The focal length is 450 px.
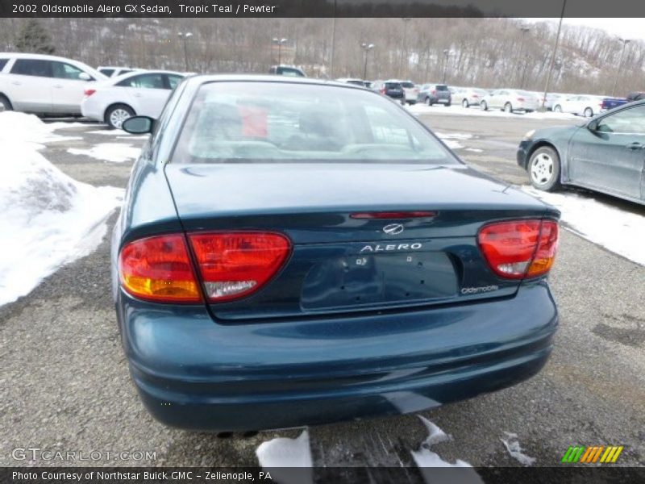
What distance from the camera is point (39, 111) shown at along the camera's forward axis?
12391 millimetres

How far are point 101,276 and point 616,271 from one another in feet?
13.9

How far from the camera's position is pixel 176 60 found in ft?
191

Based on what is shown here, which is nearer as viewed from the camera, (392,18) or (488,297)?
(488,297)

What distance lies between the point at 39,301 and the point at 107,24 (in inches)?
2639

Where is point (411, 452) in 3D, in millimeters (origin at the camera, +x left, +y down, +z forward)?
(-370, 873, 1889)

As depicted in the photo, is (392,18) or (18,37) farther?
(392,18)

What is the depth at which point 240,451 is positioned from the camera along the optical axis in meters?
1.85

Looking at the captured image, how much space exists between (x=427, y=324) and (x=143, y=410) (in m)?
1.35

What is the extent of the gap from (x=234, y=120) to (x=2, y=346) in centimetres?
174

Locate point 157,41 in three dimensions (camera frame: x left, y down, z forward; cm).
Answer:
(2086, -2535, 5750)

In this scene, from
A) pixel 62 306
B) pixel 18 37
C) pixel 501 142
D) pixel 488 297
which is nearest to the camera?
pixel 488 297

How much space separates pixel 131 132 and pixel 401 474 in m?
3.27

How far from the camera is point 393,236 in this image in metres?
1.49

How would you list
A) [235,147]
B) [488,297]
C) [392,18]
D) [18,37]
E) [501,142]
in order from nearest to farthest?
[488,297] → [235,147] → [501,142] → [18,37] → [392,18]

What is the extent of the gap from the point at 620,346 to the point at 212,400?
8.50ft

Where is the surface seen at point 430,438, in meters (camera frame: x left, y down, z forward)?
(-0.47, 0.85, 1.98)

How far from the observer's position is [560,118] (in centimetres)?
2748

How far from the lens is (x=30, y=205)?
13.4 ft

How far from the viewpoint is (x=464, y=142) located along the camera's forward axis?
12594mm

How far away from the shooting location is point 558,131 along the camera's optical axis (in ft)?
21.4

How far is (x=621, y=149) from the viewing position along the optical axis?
5.48 metres

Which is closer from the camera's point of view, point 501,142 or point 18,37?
point 501,142
